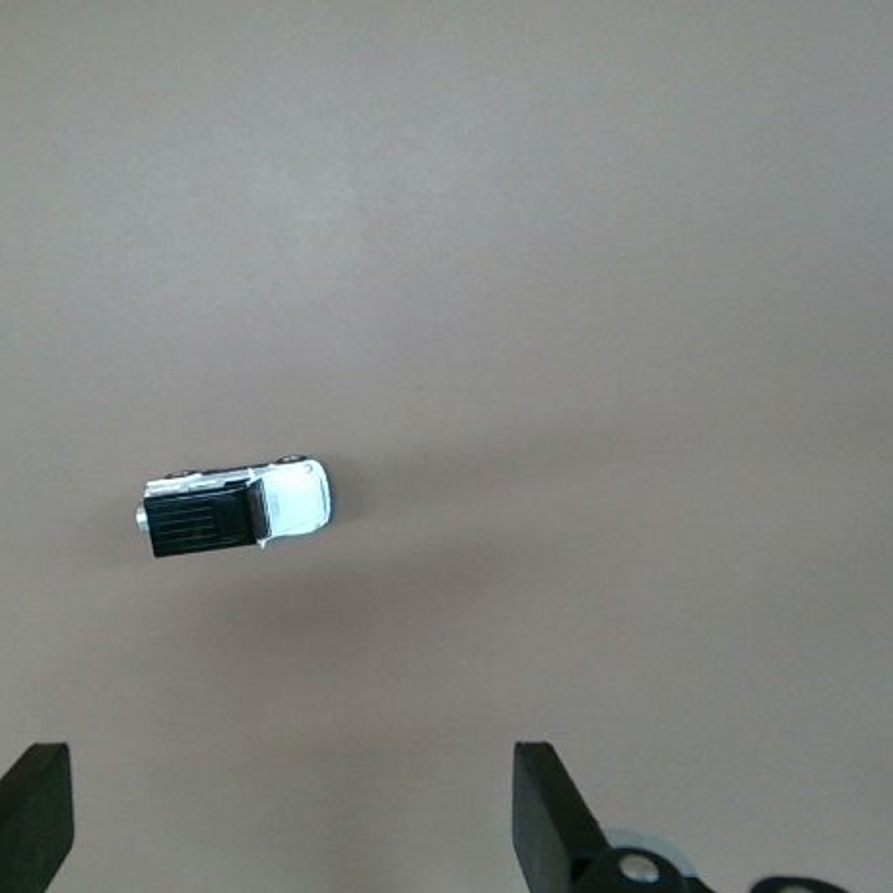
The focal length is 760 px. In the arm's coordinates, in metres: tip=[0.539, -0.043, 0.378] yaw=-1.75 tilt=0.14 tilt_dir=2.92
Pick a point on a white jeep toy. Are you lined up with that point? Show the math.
White jeep toy: pixel (235, 509)
Going straight down, the gripper lands at: (330, 440)
Gap right in the picture ≈ -0.062 m
Gap up in the picture ≈ -0.038 m
Picture right, in the arm's axes = (cos(yaw), sin(yaw)) = (cos(-1.75), sin(-1.75)) = (-0.178, -0.984)
Picture up, in the arm's axes = (-sin(yaw), cos(yaw)) = (0.984, -0.178)
Move = gap right × picture right + gap up × picture up = -0.062 × (-0.178, -0.984) + (-0.038) × (0.984, -0.178) = (-0.026, 0.068) m
Goal = tip + move = (0.539, -0.043) + (-0.026, 0.068) = (0.513, 0.025) m
Length of the move = √((-0.026)² + 0.068²) = 0.073 m
Lined up (within 0.02 m)? 0.073 ≥ 0.02, so no
